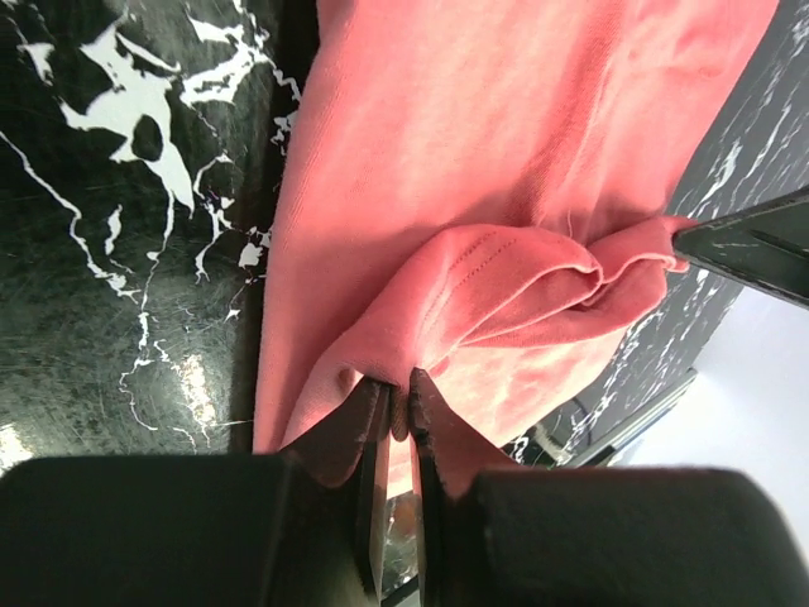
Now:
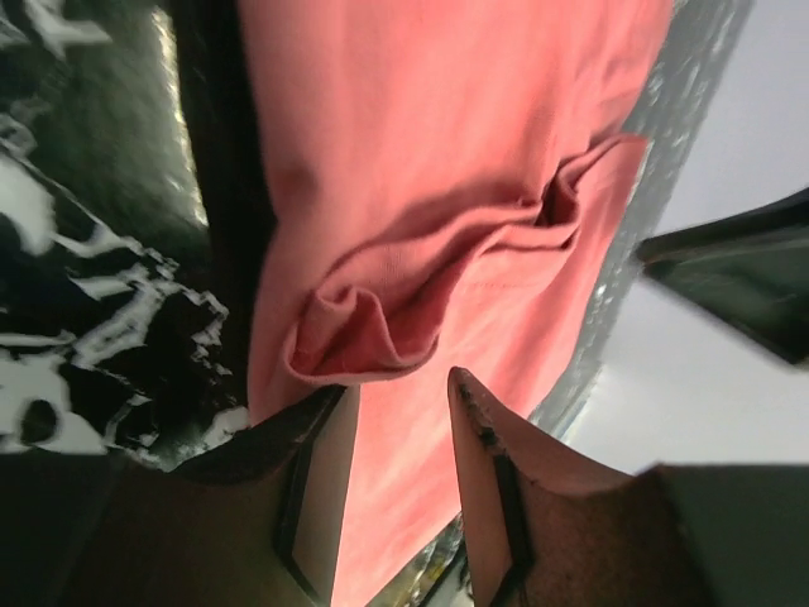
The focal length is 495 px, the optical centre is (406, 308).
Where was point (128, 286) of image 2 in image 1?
[227, 40]
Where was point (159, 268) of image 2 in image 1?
[254, 34]
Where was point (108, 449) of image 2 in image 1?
[192, 193]
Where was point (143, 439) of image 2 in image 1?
[220, 199]
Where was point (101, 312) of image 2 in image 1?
[206, 60]
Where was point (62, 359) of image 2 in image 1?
[169, 85]
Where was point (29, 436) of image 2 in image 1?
[138, 148]
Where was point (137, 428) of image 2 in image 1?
[217, 184]
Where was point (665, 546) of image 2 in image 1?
on the gripper
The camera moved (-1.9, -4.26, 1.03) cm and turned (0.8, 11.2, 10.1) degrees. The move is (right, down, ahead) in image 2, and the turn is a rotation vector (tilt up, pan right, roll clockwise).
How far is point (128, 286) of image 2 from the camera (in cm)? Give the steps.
Same point in image 1: (227, 40)
Lens distortion: small
Without the rotation = (227, 40) rotated by (-0.8, -11.2, -10.1) degrees = (59, 69)
Shift in y = 69 - 286 = -217 px
Pixels from centre = 69 - 308 = -239 px
Depth = (focal length * move down - pixels from centre * move ahead) / shift = (495 * (-4.26) - (-239) * 1.03) / (-217) = (-2108.7 - (-246.17)) / (-217) = -1862.53 / (-217) = 8.6 cm
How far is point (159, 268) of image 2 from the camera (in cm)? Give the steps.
Same point in image 1: (254, 34)
Lens distortion: small
Without the rotation = (254, 34) rotated by (-0.8, -11.2, -10.1) degrees = (91, 60)
Shift in y = 60 - 268 = -208 px
Pixels from centre = 60 - 308 = -248 px
Depth = (focal length * move down - pixels from centre * move ahead) / shift = (495 * (-4.26) - (-248) * 1.03) / (-208) = (-2108.7 - (-255.44)) / (-208) = -1853.26 / (-208) = 8.9 cm
